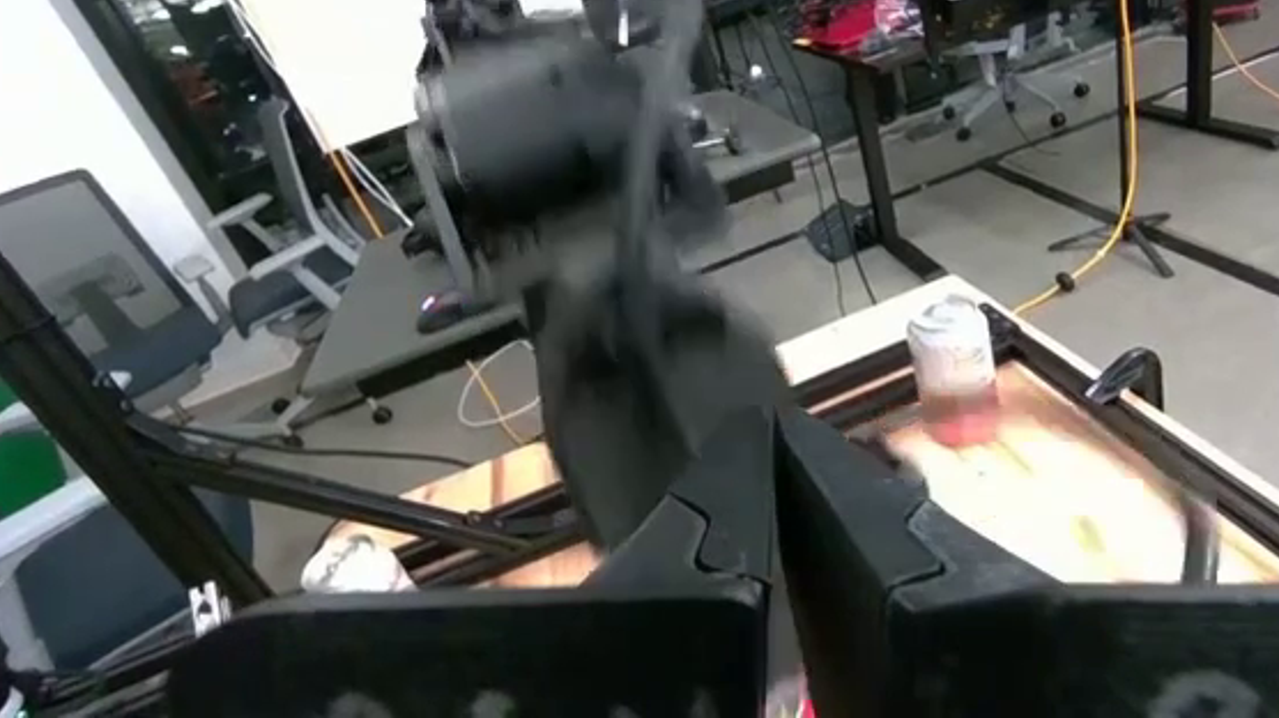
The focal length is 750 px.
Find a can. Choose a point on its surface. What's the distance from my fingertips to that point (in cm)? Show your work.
Where the fingertips would meet: pixel (788, 430), depth ≈ 10.9 cm
Can: pixel (948, 339), depth ≈ 60.6 cm
Forward = object depth − fingertip depth = 60.6 − 10.9 = 49.7 cm
Right of the fingertips ≈ 17.9 cm
Down from the fingertips ≈ 1.1 cm
Distance = √(forward² + right² + down²) = √(49.7² + 17.9² + 1.1²) = 52.8 cm
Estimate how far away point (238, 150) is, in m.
3.247
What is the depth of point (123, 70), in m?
2.930
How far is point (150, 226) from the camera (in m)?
2.905
